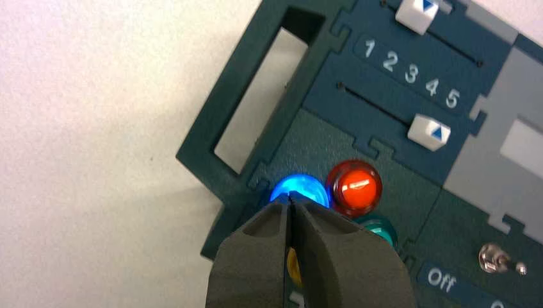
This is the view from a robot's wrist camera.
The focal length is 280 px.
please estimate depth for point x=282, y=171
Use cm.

It's about 15.5 cm away.

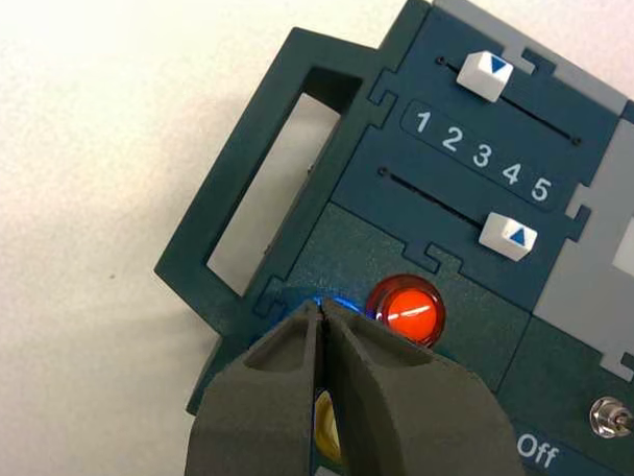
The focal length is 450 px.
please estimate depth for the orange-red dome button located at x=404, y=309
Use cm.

It's about 17.7 cm away.

